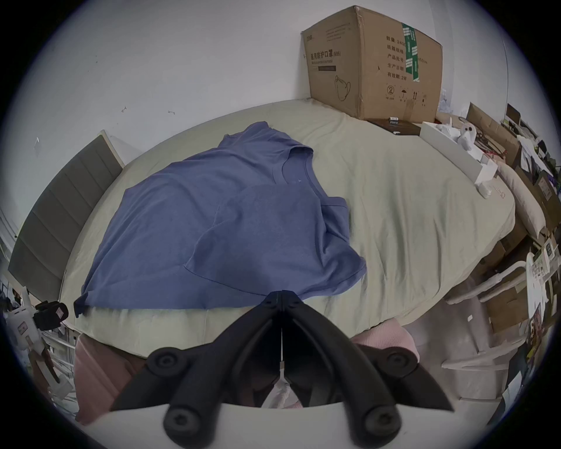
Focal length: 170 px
Operator: Is the spot at <258, 81> or the spot at <162, 274> the nearer one?
(A) the spot at <258, 81>
(B) the spot at <162, 274>
Robot: B
Operator: Is the spot at <353, 305> or the spot at <235, 156> the nearer one?
(A) the spot at <353, 305>
(B) the spot at <235, 156>
Robot: A
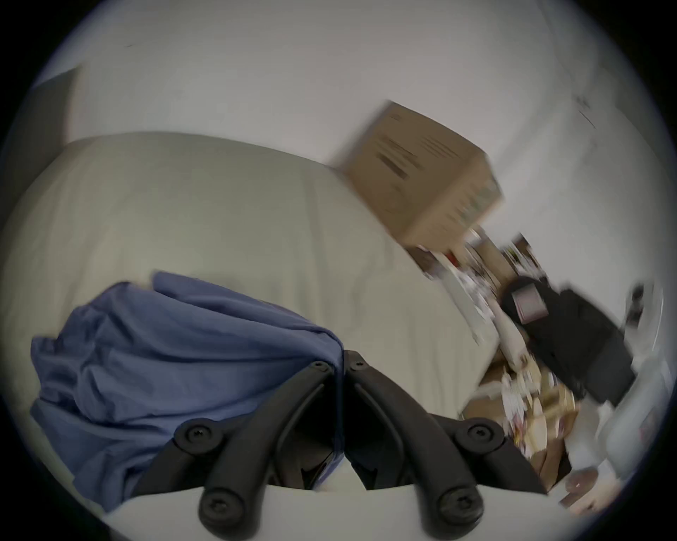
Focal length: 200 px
Operator: Is the spot at <347, 346> or the spot at <380, 301> the nearer one?
(A) the spot at <380, 301>
(B) the spot at <347, 346>
Robot: B
Operator: Is the spot at <238, 264> or the spot at <291, 127> the nearer one?
(A) the spot at <291, 127>
(B) the spot at <238, 264>
Robot: B
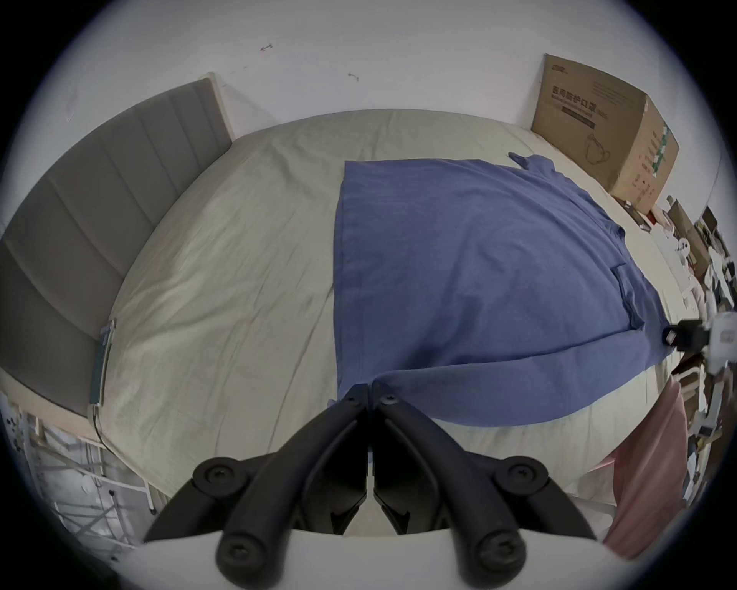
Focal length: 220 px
Operator: Is the spot at <231, 293> or the spot at <276, 172> the nearer one?
(A) the spot at <231, 293>
(B) the spot at <276, 172>
Robot: A
Operator: Is the spot at <295, 431> or the spot at <288, 297> the nearer one?
(A) the spot at <295, 431>
(B) the spot at <288, 297>
Robot: A
